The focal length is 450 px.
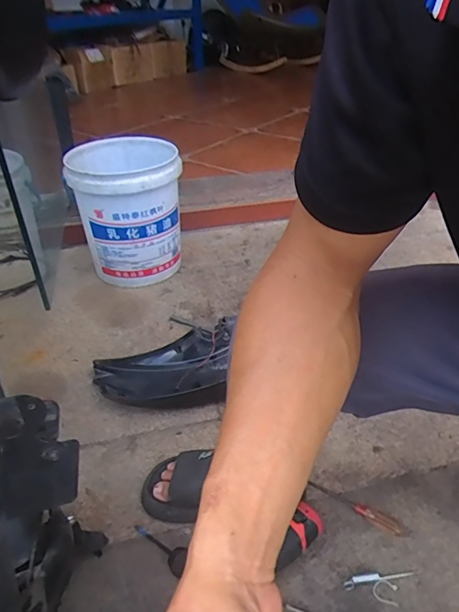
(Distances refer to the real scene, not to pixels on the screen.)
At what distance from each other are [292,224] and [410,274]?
6.53 inches

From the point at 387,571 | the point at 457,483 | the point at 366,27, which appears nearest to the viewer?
the point at 366,27

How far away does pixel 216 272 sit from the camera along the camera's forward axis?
4.234 feet

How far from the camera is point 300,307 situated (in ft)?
1.019

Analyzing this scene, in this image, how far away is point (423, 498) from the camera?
29.03 inches

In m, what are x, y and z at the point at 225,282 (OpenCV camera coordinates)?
(-0.012, -0.065, 1.255)

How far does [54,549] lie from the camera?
45.0 cm

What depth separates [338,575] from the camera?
2.124 ft

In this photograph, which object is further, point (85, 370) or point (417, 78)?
point (85, 370)

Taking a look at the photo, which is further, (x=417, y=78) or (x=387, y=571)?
(x=387, y=571)

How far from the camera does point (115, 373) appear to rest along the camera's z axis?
95.7 centimetres

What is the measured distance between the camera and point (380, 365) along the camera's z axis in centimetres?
40.4

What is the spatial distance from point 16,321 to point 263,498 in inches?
38.92

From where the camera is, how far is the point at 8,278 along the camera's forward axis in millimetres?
1221

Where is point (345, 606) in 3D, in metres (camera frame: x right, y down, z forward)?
(0.159, 0.412, 0.615)

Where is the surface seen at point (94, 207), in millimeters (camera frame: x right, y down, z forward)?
(-321, -235, 1071)

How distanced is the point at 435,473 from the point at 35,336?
895 mm

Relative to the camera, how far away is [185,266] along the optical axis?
1312 mm

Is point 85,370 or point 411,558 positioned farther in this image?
point 85,370

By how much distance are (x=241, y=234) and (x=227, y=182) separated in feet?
0.736

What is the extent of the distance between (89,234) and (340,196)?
97.1cm

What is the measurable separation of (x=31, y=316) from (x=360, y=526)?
864 millimetres

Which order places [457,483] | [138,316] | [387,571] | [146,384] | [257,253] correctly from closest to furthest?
[387,571] → [457,483] → [146,384] → [138,316] → [257,253]
